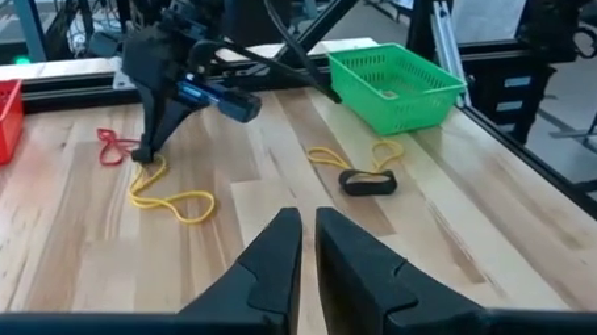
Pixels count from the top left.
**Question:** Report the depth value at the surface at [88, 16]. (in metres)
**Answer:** Around 2.428 m.

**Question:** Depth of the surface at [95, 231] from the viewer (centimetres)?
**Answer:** It's 36.4 cm away.

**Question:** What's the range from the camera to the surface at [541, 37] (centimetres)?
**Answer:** The camera is 70.0 cm from the surface at [541, 37].

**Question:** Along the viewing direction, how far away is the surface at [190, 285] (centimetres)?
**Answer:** I'd estimate 32.3 cm.

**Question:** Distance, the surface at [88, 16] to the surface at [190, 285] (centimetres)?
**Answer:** That's roughly 260.4 cm.

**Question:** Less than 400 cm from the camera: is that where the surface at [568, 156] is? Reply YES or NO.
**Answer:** YES

